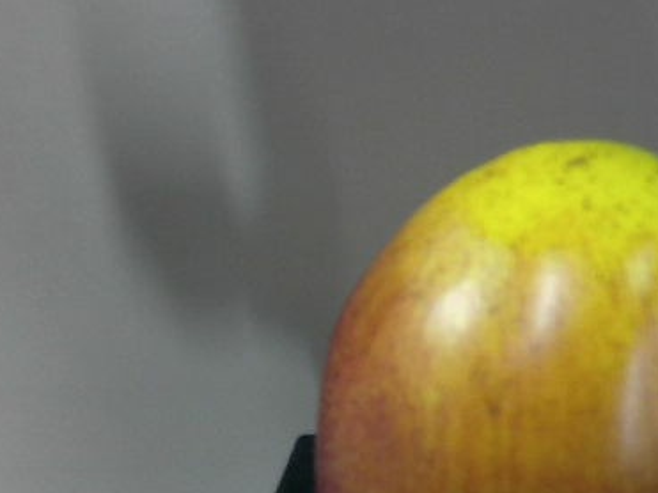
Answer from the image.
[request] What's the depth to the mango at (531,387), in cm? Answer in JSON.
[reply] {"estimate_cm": 11.4}
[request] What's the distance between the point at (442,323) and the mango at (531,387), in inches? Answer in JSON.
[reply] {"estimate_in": 0.6}
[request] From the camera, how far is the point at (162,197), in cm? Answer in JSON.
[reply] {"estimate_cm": 18.5}
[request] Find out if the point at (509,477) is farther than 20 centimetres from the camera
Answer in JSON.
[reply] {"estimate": false}
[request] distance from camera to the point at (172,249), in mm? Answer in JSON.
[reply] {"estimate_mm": 189}
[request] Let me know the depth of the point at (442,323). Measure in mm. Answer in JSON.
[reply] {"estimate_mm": 118}
